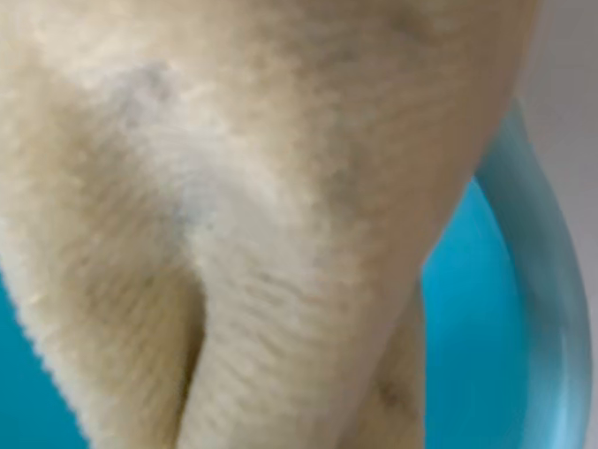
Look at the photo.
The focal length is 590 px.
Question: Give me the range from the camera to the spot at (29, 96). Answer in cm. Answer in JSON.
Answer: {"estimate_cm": 6.0}

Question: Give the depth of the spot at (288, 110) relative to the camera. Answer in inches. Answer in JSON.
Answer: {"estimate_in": 2.3}

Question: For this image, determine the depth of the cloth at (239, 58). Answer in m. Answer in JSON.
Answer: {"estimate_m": 0.056}

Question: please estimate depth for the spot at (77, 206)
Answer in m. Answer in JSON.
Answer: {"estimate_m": 0.066}

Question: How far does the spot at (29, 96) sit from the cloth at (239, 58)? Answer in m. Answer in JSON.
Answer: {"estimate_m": 0.024}

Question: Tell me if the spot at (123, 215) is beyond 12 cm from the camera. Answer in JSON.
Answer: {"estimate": false}

